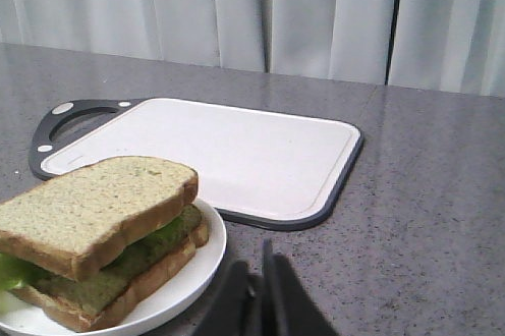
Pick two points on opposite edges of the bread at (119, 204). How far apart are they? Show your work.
Actual span: about 13.8 cm
Edge pixels: (12, 255), (194, 170)
Span in pixels = sqrt((194 - 12)^2 + (255 - 170)^2) = 201 px
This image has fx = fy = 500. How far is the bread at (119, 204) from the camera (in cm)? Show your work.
Depth = focal length * actual span / span in pixels = 500 * 13.8 / 201 = 34.3 cm
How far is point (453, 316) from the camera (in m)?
0.339
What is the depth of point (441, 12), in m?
0.711
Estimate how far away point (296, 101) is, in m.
0.711
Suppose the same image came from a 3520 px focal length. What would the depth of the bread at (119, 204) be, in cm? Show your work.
Depth = focal length * actual span / span in pixels = 3520 * 13.8 / 201 = 241.7 cm
